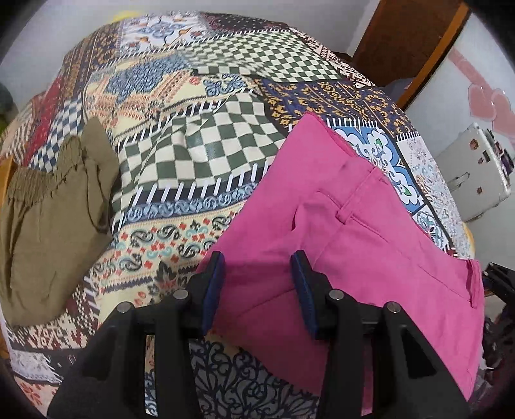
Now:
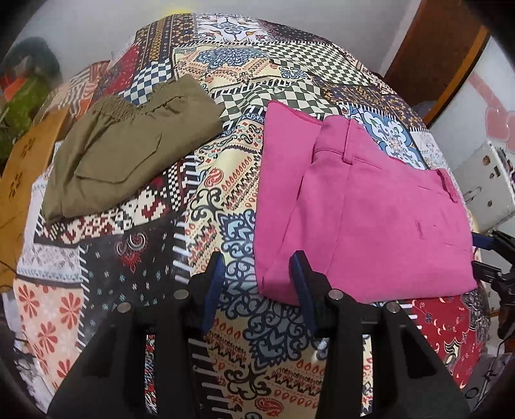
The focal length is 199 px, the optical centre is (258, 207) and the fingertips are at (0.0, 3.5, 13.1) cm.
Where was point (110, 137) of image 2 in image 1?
[28, 231]
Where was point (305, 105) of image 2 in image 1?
[234, 147]
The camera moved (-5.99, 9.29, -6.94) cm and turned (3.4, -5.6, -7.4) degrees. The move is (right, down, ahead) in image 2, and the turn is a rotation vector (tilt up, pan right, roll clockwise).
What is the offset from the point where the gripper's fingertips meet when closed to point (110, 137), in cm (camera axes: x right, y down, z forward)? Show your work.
Match in image 1: (28, 231)
Lens distortion: too large to triangulate
Estimated depth ≈ 18.9 cm
Right of the camera ≈ -18.9 cm
Down from the camera ≈ -8.9 cm
Offset = (right, down, depth) - fingertips = (-18.9, -8.9, 18.9) - (0.0, 3.5, 13.1) = (-18.9, -12.4, 5.8) cm
If I closed now, would that point be between the fingertips? no
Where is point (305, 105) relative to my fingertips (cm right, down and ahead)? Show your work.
Match in image 1: (234, 147)
Lens distortion: too large to triangulate
Estimated depth ≈ 23.3 cm
Right of the camera ≈ 6.2 cm
Down from the camera ≈ -13.6 cm
Offset = (right, down, depth) - fingertips = (6.2, -13.6, 23.3) - (0.0, 3.5, 13.1) = (6.2, -17.1, 10.2) cm
If I closed now, would that point be between the fingertips? no
